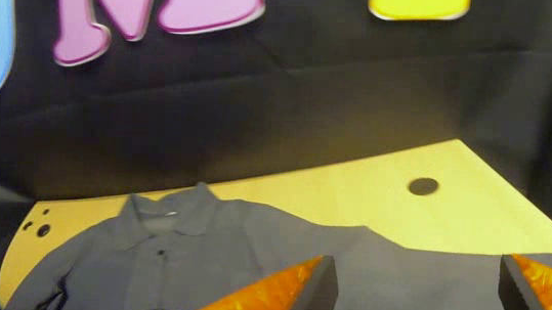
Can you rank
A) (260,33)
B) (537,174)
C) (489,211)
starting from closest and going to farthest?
(489,211)
(260,33)
(537,174)

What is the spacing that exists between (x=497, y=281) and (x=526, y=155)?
44.7 centimetres

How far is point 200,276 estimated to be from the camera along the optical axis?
40.5cm

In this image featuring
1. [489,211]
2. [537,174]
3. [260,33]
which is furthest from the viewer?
[537,174]

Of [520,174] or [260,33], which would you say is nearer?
[260,33]

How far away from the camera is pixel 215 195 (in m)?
0.58

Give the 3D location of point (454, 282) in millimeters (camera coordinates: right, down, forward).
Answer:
(182, 172, 304)

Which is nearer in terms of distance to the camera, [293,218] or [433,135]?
[293,218]

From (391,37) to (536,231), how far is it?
400 millimetres

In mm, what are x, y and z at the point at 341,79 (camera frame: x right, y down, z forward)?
(103, -139, 513)

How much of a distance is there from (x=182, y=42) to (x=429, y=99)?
441 mm

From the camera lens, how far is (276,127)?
0.57 m

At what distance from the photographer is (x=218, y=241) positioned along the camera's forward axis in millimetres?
465

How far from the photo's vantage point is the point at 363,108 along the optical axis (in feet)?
1.80

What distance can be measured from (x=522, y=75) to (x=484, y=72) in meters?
0.09

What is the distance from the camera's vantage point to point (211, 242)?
46.6 centimetres

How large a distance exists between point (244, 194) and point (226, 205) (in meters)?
0.05

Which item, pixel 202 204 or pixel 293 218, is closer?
pixel 293 218

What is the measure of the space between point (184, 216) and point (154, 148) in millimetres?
158

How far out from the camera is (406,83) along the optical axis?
0.52 meters

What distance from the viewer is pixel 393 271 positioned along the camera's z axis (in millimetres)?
351

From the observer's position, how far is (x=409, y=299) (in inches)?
12.11

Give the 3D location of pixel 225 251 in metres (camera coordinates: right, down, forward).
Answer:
(-0.080, 0.149, 0.442)
